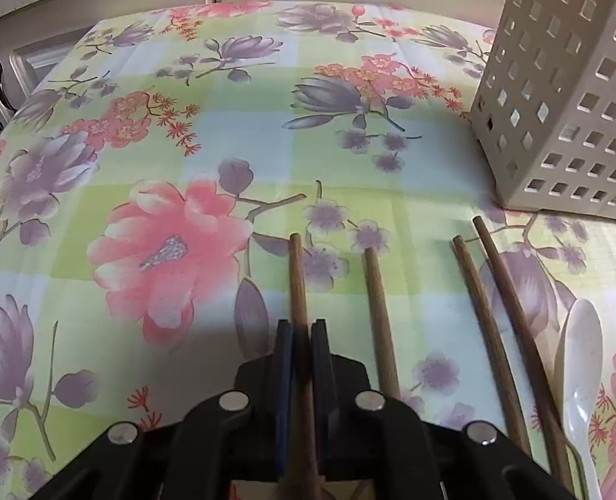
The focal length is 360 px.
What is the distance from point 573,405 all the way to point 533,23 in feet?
0.560

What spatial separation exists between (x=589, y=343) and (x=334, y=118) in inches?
7.07

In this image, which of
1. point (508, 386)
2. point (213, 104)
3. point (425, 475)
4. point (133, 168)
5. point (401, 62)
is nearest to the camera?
point (425, 475)

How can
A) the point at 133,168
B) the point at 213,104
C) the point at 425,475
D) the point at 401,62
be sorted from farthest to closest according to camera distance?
the point at 401,62 > the point at 213,104 > the point at 133,168 > the point at 425,475

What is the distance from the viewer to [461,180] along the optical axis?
0.595ft

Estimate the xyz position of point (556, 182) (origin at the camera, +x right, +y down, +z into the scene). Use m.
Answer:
(0.124, -0.033, 0.148)

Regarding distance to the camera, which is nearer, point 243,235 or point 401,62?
point 243,235

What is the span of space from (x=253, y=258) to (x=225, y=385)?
0.179 feet

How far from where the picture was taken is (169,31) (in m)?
0.275

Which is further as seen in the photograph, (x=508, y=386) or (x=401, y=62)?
(x=401, y=62)

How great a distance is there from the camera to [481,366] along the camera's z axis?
128 millimetres

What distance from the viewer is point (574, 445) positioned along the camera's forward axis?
4.09 inches

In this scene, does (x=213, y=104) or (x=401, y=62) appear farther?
(x=401, y=62)

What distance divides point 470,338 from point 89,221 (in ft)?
0.609

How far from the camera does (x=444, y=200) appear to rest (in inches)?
6.82

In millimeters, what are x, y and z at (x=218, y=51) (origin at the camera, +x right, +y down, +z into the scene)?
(-70, -157, 248)

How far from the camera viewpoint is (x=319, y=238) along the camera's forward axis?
0.517 ft

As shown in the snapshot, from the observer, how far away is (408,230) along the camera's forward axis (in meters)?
0.162

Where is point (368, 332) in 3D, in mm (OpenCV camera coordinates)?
(23, 32, 136)

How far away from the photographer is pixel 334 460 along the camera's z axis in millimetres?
66

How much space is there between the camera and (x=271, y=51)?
0.817 feet

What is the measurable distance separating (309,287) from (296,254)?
1.6cm

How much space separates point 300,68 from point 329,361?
0.211 meters
